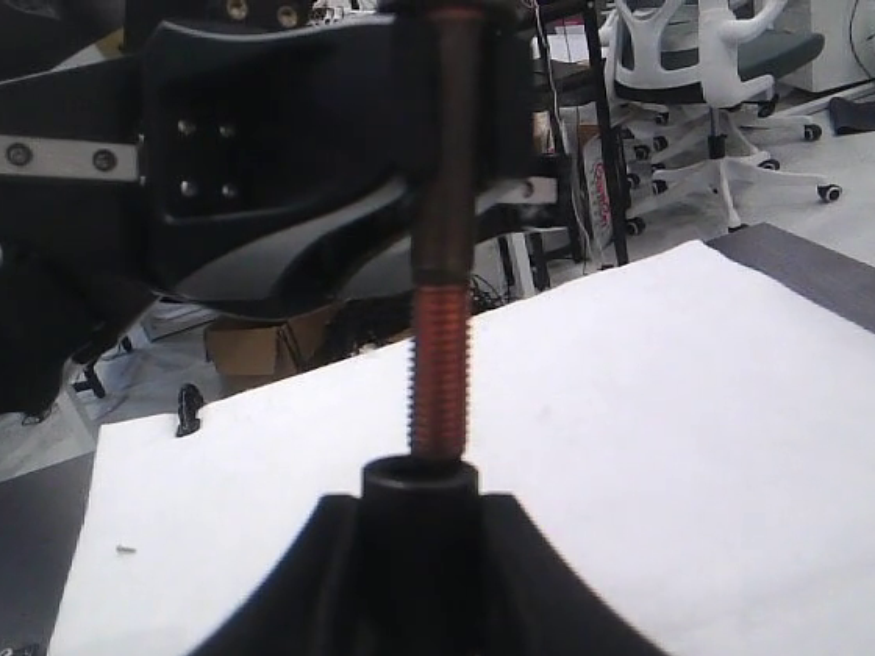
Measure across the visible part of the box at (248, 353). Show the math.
True size ~ 32.8 cm
Endpoints: (208, 359), (321, 344)
Size in pixels = sqrt((321 - 208)**2 + (359 - 344)**2) = 114 px
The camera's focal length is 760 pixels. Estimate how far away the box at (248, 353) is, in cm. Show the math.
Distance = focal length * true size / size in pixels = 760 * 32.8 / 114 = 218.7 cm
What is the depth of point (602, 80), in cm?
201.4
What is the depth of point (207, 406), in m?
0.71
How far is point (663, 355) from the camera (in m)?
0.59
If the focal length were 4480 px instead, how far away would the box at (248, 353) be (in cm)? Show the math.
Distance = focal length * true size / size in pixels = 4480 * 32.8 / 114 = 1289.0 cm
